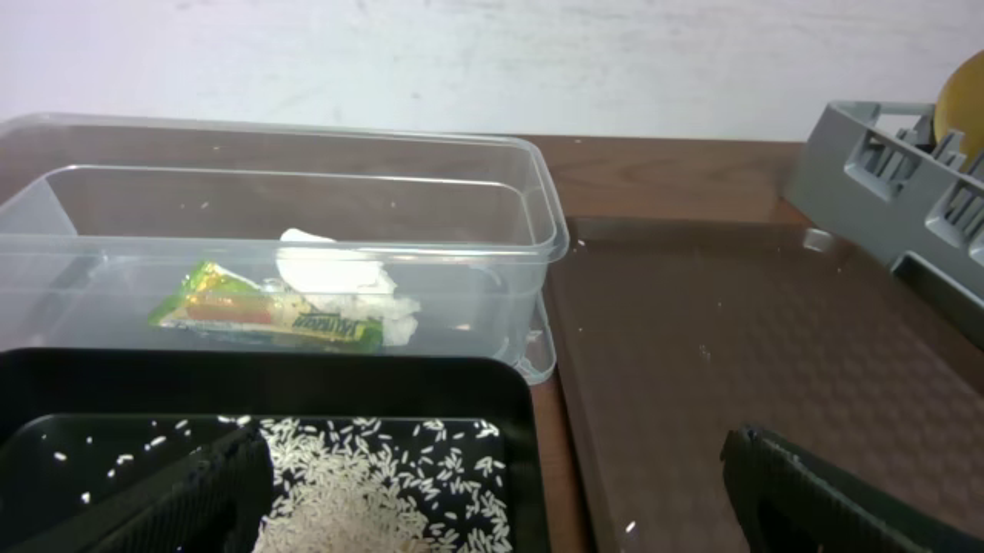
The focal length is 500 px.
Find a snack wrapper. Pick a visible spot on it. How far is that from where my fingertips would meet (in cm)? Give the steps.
Where the fingertips would meet: at (490, 453), depth ≈ 9.5 cm
Snack wrapper: at (234, 309), depth ≈ 25.2 cm
Ahead = object depth − fingertip depth = 25.2 − 9.5 = 15.7 cm
Right of the fingertips ≈ -13.2 cm
Down from the fingertips ≈ -1.7 cm
Straight-line distance = √(ahead² + right² + down²) = √(15.7² + (-13.2)² + (-1.7)²) = 20.6 cm
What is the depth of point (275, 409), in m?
0.261
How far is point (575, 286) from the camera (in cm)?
37.5
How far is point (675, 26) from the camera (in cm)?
54.7
